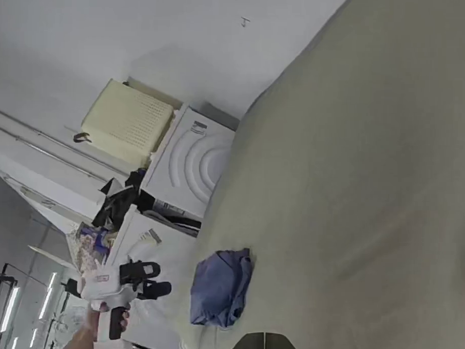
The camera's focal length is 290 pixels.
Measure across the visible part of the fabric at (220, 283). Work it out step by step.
Real size ≈ 15.4 cm
Opposite edges: (211, 325), (228, 250)
Apparent size = √((228 − 211)² + (325 − 250)²) = 77 px
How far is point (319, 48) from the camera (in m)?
0.823
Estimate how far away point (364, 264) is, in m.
0.277
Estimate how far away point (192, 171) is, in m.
1.404
